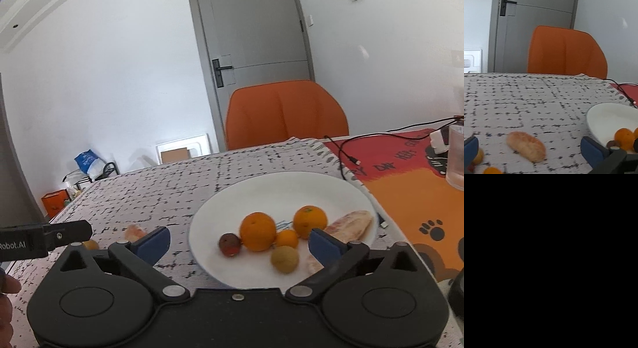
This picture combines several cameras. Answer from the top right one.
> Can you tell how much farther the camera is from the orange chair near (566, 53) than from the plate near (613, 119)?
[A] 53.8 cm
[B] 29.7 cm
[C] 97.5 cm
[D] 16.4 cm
A
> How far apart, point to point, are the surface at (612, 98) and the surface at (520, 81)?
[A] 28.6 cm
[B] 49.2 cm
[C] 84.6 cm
A
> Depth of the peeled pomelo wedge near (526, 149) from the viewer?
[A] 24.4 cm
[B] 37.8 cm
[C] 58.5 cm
A
